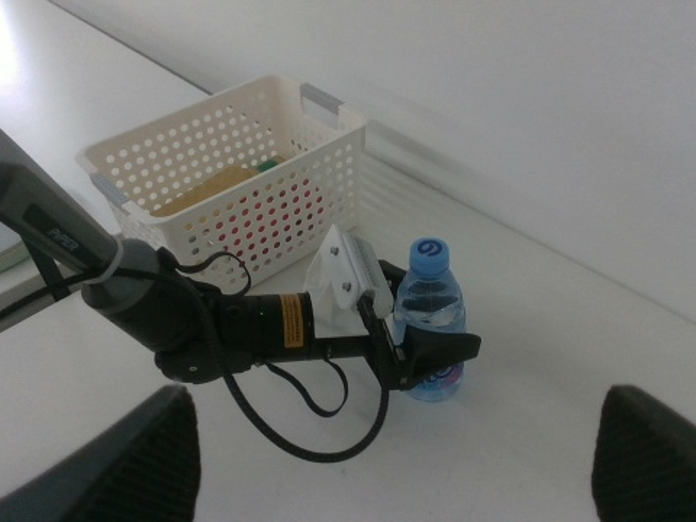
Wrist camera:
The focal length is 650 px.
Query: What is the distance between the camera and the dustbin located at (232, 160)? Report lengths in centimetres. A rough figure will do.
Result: 81 centimetres
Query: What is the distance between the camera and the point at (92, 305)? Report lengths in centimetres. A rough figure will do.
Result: 43 centimetres
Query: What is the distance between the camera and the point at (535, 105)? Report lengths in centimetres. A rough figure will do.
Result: 68 centimetres
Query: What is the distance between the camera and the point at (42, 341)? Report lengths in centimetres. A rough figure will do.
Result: 69 centimetres
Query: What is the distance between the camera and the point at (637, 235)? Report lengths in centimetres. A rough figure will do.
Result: 67 centimetres
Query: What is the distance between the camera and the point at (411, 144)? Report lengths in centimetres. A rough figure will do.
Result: 86 centimetres
